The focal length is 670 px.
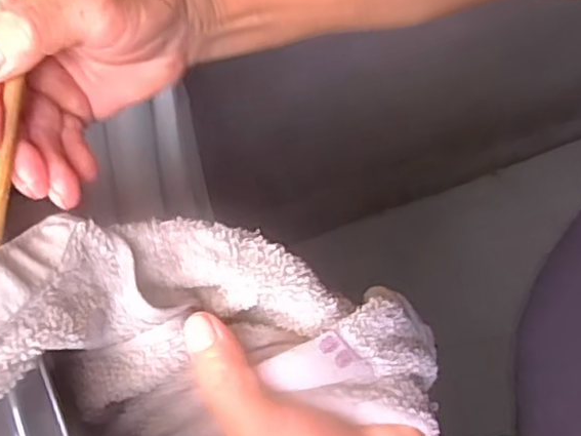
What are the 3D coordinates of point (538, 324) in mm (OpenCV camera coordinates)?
(103, 45, 274)

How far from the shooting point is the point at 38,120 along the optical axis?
0.292m

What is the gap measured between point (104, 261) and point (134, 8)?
0.338ft

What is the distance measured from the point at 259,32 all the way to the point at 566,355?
0.211 meters

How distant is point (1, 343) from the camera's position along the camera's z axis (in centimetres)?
24.2

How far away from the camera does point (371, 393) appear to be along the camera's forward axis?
267mm

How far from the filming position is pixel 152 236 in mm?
282

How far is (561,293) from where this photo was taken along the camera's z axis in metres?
0.263

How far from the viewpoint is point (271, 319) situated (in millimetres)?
287

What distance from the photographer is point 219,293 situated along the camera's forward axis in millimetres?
284

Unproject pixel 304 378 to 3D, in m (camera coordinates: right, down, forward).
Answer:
(0.006, 0.063, 0.258)

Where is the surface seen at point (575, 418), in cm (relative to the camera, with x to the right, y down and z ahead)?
(10.2, 7.1, 23.3)

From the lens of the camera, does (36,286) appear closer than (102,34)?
Yes

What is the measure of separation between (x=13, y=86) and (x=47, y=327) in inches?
3.78

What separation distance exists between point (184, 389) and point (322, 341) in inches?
2.50

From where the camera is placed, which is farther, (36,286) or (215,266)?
(215,266)

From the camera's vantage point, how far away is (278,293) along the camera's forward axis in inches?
10.65

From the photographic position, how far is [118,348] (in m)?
0.276

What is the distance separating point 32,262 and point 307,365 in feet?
0.370

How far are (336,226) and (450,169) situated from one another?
0.396 m
